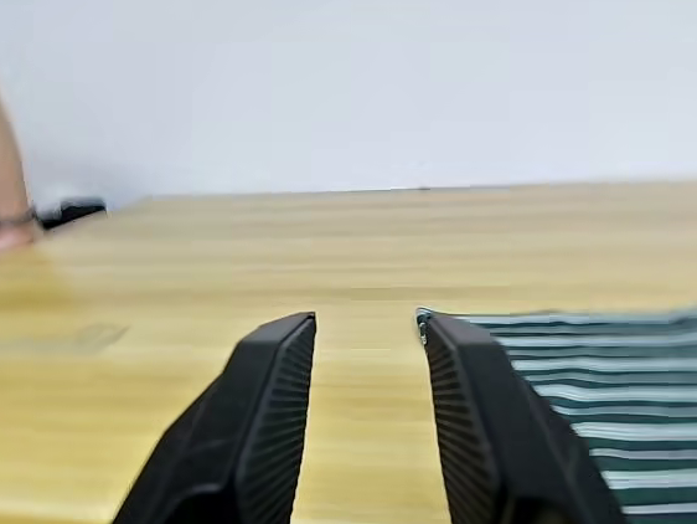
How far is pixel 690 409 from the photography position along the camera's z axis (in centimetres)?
23.6

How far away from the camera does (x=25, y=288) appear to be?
431mm

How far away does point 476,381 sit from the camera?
6.3cm

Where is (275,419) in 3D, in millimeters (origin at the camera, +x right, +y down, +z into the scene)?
(-13, 27, 64)

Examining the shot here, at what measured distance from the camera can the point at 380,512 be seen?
0.186 metres

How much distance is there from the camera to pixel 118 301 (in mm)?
396

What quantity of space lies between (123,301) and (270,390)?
0.400 metres

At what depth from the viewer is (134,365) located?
30.1 centimetres

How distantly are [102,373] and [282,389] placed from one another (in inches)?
11.65

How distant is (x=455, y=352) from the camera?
70 millimetres

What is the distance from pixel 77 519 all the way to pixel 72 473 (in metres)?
0.034

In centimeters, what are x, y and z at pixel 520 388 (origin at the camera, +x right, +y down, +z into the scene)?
(3.0, 2.2, 6.3)

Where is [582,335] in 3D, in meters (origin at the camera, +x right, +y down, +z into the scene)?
(0.200, 0.063, 0.314)

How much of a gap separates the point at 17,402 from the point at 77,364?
0.045 m

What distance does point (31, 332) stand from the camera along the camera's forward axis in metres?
0.347

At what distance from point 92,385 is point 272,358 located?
285 mm

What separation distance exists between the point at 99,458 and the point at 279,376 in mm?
231

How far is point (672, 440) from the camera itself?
21.4 cm
